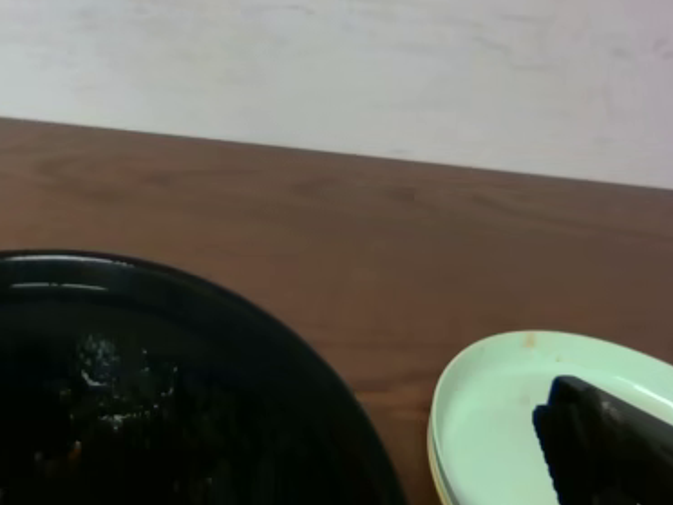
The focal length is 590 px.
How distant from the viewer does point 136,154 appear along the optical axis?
1.806ft

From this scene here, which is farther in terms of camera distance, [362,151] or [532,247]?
[362,151]

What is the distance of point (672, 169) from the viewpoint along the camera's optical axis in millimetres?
662

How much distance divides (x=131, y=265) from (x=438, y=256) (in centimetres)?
24.3

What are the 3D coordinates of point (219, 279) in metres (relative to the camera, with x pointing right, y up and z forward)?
(-0.083, -0.019, 0.409)

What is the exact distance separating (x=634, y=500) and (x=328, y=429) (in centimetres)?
22.5

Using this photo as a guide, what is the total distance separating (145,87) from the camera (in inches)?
22.46

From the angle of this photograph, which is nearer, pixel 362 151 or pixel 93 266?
pixel 93 266

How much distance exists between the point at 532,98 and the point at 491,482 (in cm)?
42.1

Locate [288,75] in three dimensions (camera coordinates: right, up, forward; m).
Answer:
(-0.048, 0.177, 0.577)

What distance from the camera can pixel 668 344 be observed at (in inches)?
17.18

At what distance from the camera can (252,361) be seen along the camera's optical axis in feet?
1.10

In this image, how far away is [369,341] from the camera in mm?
384

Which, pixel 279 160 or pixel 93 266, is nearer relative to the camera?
pixel 93 266

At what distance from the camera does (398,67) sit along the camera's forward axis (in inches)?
22.98

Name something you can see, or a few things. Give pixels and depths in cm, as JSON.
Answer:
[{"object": "round tray", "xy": [24, 388], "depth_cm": 29.2}]

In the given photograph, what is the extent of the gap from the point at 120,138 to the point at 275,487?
42.3cm

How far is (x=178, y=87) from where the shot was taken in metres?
0.57
